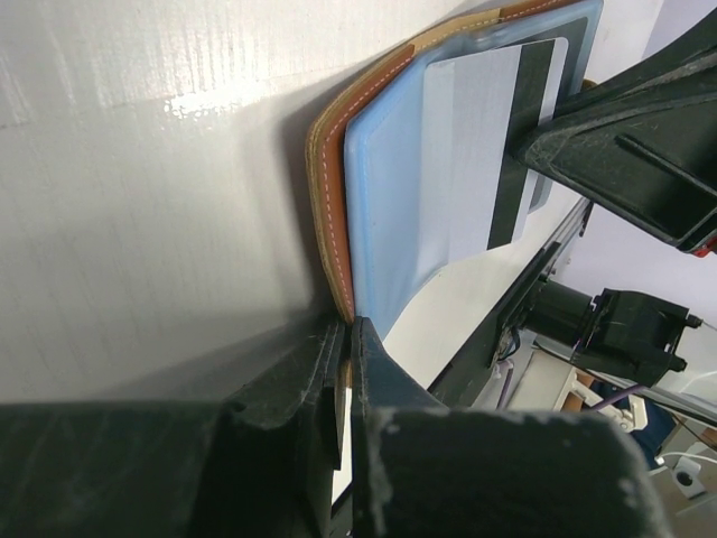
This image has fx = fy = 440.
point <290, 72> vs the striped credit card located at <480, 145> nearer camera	point <290, 72>
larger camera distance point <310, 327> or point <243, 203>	point <310, 327>
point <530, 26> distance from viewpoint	141 millimeters
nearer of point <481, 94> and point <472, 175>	point <481, 94>
